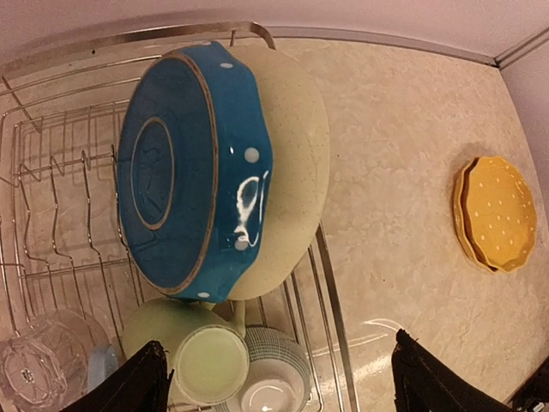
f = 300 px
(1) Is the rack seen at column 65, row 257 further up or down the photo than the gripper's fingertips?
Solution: Up
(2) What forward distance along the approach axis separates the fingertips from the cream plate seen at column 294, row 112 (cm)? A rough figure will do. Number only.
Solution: 11
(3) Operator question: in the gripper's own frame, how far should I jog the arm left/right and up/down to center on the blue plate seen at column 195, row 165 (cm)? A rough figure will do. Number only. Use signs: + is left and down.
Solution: +4, -4
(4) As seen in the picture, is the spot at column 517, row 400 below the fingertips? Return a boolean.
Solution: True
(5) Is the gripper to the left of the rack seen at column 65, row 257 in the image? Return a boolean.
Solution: False
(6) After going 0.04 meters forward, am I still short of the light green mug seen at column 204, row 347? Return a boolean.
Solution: True
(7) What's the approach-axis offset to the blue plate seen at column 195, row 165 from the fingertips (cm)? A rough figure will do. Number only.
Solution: 9
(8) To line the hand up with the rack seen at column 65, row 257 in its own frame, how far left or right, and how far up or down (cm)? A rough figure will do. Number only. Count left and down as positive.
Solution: +23, +8
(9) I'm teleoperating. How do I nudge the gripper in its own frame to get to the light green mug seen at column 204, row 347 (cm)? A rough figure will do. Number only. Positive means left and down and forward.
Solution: +5, +7, +6
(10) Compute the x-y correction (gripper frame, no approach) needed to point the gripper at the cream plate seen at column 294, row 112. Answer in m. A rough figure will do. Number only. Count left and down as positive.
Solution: -0.01, -0.06
